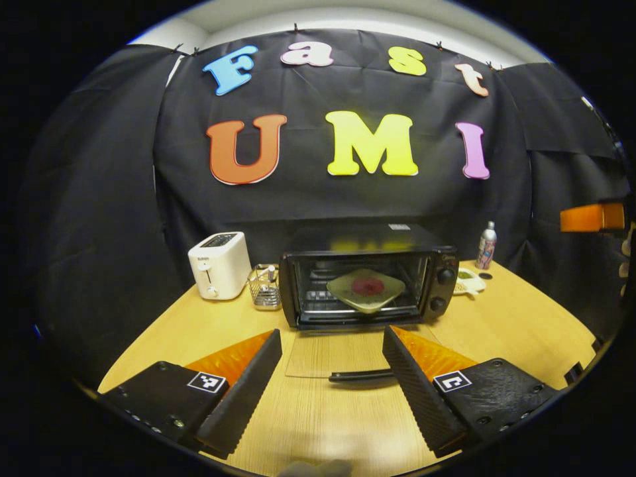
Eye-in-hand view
Find the distance between the point at (164,320) and the camera. (in cm) Leave out the unit. 37.6
is the point at (254,172) nearer to camera compared to the point at (238,345)
(yes/no) No
Can you estimate how far the point at (305,159) is from the point at (238,345)? (in cm) Leave out the unit. 65.3
What depth would a depth sensor at the camera report for the point at (305,159)? (in cm) Leave out the unit. 65.0
What is the direct line distance between the point at (334,174) and the point at (254,172)? (in cm) Leave out the unit. 26.6
Tell me if the point at (320,180) is beyond 40 cm from the camera. (yes/no) Yes
what is distance of the point at (334,174) to the camera
(in cm) Leave out the unit. 66.6
